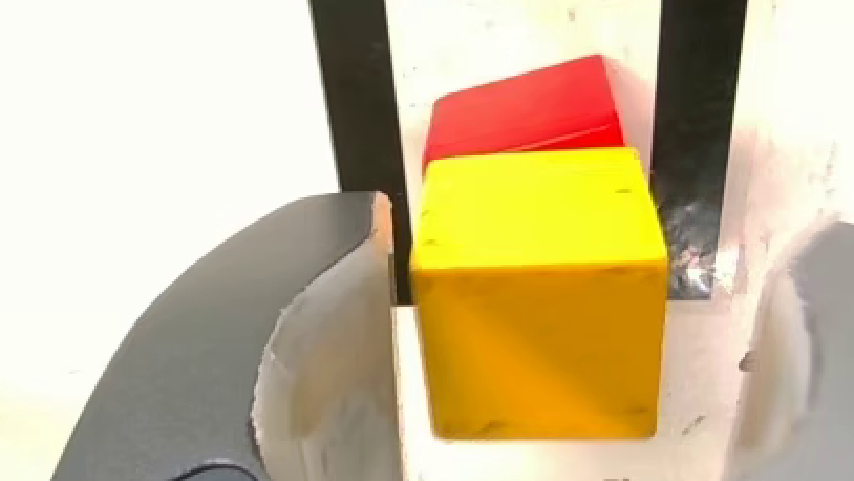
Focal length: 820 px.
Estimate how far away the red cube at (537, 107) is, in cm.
18.4
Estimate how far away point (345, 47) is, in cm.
19.5
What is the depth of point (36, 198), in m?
0.232
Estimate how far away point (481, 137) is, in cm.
17.4
